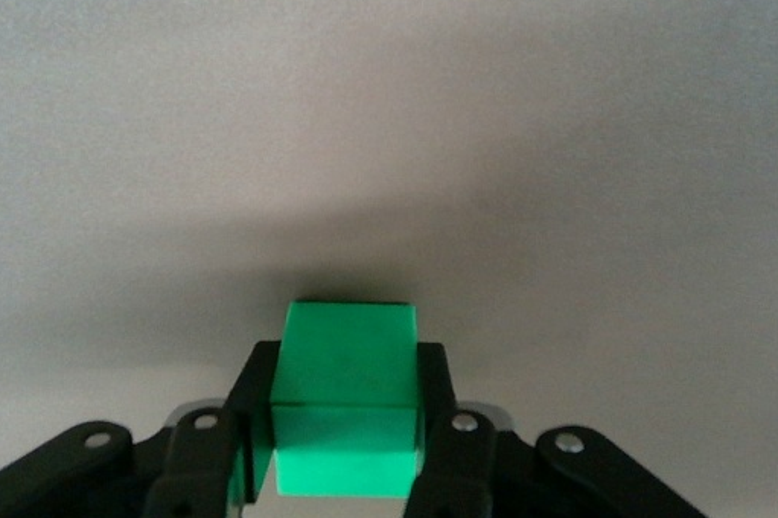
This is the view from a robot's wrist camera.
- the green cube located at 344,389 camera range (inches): 5.3
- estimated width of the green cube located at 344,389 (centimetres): 3.2
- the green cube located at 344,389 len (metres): 0.046
